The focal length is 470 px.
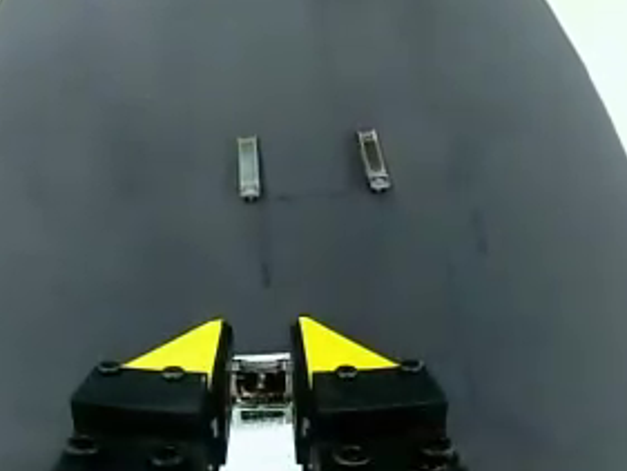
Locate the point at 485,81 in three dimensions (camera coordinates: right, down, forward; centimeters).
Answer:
(16.3, -13.8, 40.3)

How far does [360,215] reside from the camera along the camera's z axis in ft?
1.145

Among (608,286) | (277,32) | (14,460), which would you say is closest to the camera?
(14,460)

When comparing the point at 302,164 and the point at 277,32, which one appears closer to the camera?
the point at 302,164

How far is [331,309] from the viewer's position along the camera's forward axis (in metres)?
0.321

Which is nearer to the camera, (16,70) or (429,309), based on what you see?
(429,309)

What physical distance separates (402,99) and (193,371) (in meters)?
0.350

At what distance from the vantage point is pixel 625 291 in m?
0.324

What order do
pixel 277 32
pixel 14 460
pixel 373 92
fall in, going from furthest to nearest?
1. pixel 277 32
2. pixel 373 92
3. pixel 14 460

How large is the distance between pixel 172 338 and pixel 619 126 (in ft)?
5.370

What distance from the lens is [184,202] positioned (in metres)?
0.350

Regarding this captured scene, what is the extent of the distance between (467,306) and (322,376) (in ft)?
0.836

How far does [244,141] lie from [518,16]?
0.334 metres

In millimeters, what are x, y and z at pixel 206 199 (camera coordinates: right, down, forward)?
(-81, -26, 351)

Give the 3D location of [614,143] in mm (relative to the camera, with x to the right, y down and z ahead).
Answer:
(290, -74, 379)

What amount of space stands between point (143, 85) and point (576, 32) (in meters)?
1.811

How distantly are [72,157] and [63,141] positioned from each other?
0.072 feet

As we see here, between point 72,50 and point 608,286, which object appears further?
point 72,50

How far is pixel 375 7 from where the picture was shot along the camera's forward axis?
17.28 inches

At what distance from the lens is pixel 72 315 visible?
0.309 m

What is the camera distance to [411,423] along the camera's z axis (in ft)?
0.269

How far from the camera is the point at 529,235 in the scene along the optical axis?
34.3 centimetres

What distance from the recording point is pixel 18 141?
1.197ft
